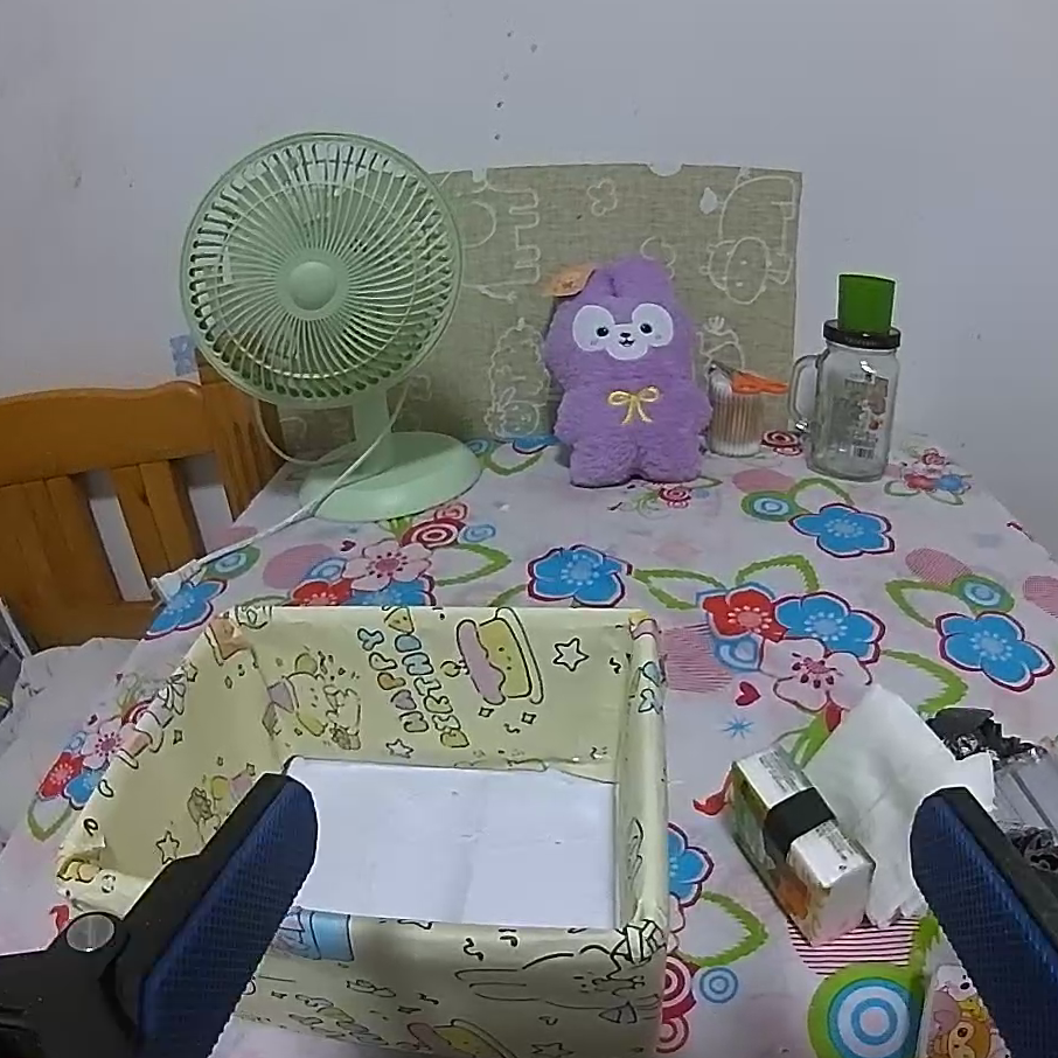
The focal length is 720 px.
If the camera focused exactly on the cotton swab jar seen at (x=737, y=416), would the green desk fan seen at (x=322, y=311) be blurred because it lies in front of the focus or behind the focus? in front of the focus
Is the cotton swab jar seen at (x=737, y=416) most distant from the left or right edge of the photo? left
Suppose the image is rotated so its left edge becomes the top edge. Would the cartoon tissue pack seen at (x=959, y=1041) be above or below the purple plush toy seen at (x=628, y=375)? below
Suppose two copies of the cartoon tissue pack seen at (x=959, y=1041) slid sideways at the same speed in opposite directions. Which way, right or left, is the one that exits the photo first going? right
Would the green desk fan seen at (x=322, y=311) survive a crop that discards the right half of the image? yes
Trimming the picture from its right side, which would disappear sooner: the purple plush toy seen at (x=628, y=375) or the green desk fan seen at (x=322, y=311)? the purple plush toy
